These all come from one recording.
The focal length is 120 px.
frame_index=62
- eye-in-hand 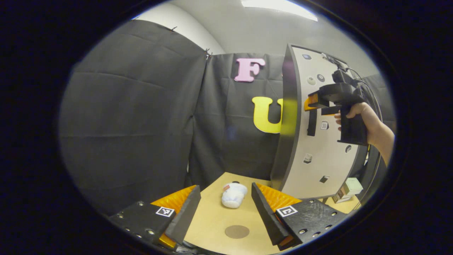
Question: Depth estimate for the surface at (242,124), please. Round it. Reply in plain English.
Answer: I'd estimate 90 cm.

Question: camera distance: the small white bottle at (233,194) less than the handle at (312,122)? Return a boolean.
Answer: False

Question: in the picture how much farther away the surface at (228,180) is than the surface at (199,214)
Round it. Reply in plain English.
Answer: Roughly 40 cm farther from the camera.

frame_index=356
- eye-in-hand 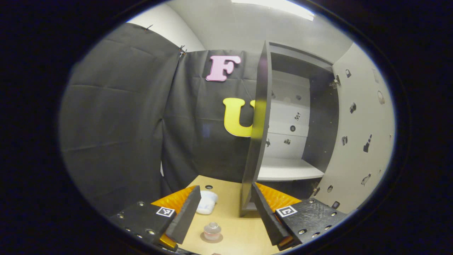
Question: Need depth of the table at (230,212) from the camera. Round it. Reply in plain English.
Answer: It's about 49 cm away.

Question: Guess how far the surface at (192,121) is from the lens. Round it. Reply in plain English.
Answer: That's 88 cm.

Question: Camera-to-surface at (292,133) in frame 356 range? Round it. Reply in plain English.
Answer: Close to 63 cm.

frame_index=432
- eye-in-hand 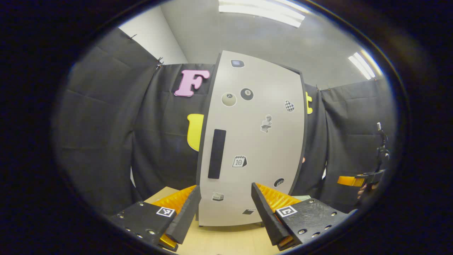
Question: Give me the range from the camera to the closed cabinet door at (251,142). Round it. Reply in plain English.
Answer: It's 39 cm away.

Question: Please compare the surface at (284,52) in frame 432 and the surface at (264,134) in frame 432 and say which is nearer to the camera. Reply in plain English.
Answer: Closer: the surface at (264,134) in frame 432

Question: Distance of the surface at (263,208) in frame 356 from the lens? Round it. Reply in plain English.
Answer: The surface at (263,208) in frame 356 sits about 8 cm away.

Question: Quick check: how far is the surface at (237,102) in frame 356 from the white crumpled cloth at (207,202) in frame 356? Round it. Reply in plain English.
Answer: Just about 77 cm.

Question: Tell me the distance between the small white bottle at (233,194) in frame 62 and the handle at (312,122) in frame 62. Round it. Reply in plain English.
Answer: roughly 51 cm

